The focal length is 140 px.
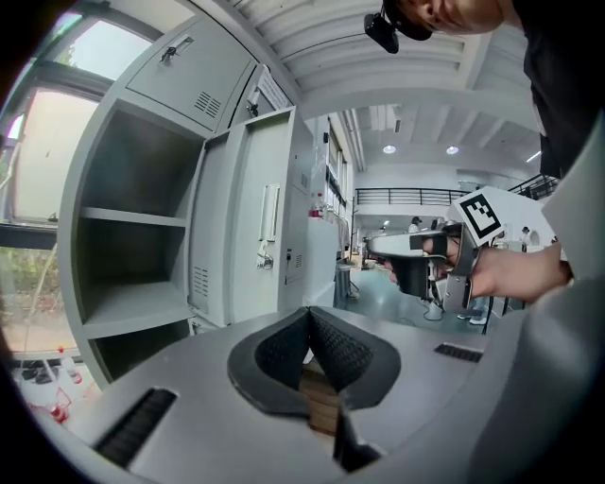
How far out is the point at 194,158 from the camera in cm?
33.1

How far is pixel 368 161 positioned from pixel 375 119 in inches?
81.06

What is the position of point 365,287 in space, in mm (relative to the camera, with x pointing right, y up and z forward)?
(1204, -964, 2628)

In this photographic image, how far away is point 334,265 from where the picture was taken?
1231 millimetres

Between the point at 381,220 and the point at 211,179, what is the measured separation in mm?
6238

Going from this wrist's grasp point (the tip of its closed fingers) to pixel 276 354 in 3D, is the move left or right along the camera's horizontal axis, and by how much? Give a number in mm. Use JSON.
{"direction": "left", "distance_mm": 24}

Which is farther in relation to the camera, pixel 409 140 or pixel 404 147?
pixel 404 147

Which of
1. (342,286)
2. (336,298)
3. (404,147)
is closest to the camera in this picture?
(336,298)

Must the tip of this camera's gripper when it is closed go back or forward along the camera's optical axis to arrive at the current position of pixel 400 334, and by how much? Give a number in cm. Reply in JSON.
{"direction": "back", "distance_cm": 5.0}

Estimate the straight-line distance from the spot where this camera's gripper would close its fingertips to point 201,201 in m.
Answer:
0.355

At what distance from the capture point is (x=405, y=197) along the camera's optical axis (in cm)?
501.6

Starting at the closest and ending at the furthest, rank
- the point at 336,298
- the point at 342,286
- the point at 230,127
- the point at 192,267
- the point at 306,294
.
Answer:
the point at 192,267, the point at 230,127, the point at 306,294, the point at 336,298, the point at 342,286

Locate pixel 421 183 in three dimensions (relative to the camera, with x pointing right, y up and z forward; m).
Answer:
(4.627, 2.215, 4.536)

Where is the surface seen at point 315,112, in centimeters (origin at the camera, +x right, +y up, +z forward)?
(12.6, 153.1, 137.2)

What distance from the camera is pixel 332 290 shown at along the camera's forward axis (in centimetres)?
118.3

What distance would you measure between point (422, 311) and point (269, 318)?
8.129 feet

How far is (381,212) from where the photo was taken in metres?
5.421

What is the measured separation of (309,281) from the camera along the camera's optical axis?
2.845 feet

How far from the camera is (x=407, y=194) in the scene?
4942 millimetres

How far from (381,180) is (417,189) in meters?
1.526

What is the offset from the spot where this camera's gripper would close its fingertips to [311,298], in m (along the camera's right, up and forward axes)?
(0.034, -0.315, 0.742)

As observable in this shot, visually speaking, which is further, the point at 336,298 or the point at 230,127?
the point at 336,298

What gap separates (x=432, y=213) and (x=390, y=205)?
1.701 m

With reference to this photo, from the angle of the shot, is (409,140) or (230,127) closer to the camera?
(230,127)

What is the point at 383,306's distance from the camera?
180.7cm

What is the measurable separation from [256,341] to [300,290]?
2.586 feet

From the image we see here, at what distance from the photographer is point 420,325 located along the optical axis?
1255mm
